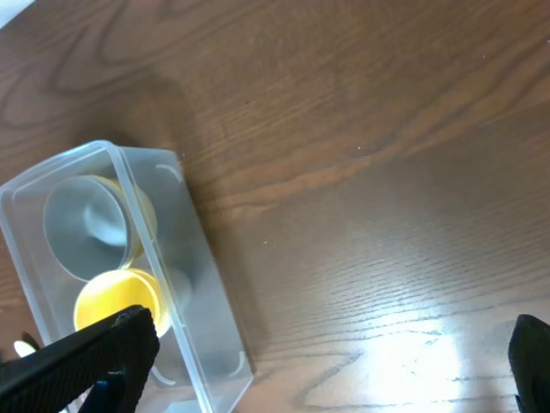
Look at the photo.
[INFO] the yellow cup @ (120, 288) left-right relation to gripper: left
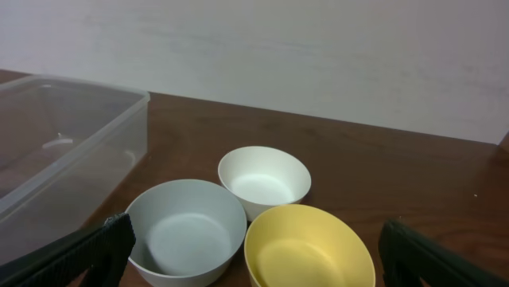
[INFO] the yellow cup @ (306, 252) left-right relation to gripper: right
